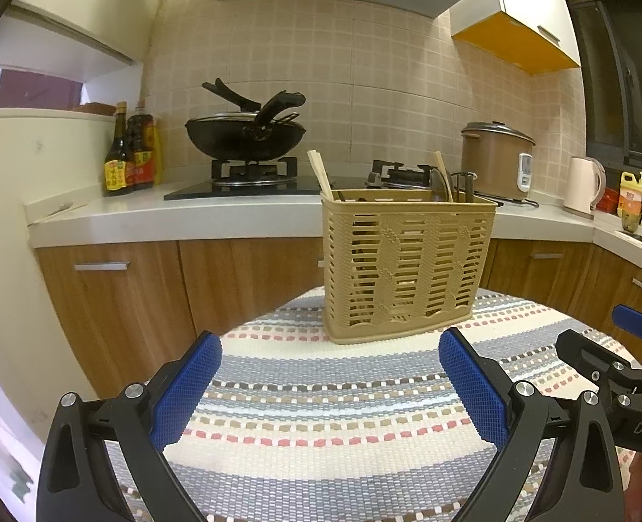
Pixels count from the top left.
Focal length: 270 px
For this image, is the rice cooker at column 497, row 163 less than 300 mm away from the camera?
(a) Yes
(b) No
(b)

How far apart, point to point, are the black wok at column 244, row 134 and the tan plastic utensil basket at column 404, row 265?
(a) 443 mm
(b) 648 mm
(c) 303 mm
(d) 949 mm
(a)

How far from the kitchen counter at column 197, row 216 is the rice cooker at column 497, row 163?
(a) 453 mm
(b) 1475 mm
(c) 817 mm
(c)

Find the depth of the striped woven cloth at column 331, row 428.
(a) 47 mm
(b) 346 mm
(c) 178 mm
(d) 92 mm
(c)

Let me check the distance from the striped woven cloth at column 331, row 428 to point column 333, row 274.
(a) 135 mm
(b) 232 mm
(a)

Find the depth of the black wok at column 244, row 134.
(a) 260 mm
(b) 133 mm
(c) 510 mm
(c)

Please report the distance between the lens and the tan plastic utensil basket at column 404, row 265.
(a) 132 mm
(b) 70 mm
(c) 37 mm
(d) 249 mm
(d)

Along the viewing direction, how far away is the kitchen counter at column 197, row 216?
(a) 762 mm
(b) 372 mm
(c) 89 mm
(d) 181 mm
(b)

